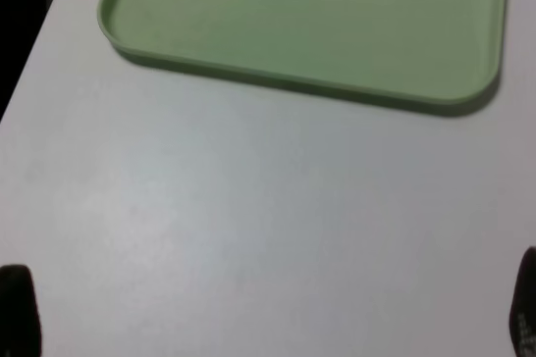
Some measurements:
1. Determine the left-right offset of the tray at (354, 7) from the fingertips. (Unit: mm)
67 mm right
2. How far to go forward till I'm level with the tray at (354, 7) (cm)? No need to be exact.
30 cm
